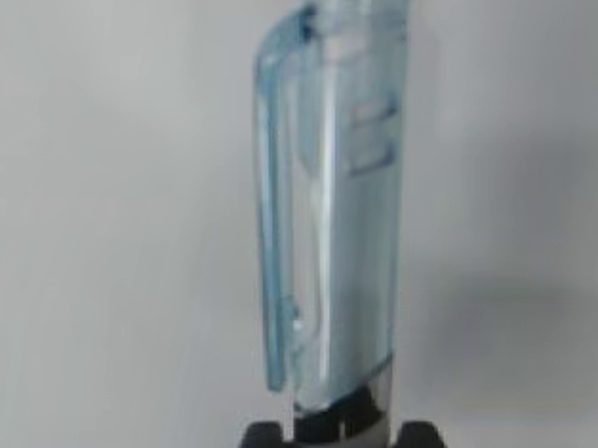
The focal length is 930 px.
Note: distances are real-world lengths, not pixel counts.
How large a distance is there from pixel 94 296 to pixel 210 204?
0.076ft

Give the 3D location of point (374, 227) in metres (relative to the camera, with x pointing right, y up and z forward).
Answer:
(0.008, 0.000, 0.099)

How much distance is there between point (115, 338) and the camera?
0.141 m

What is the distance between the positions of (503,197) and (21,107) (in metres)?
0.067

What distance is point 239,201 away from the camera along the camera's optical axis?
132mm

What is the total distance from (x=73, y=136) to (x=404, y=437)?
0.201ft

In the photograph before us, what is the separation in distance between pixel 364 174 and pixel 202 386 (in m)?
0.059

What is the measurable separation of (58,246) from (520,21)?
0.072 meters

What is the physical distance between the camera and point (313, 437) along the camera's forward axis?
0.105 metres

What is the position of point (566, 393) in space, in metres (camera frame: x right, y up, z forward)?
(0.039, -0.025, 0.136)

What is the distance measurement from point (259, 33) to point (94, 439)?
0.068 m

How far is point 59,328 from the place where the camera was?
14.2 cm

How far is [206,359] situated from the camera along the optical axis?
140 mm

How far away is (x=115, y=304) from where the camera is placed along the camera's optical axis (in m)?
0.139

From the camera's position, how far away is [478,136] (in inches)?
4.93

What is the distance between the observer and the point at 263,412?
0.142m

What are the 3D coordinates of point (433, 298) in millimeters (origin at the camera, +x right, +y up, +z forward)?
(19, -11, 133)

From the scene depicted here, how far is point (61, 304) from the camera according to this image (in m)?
0.140
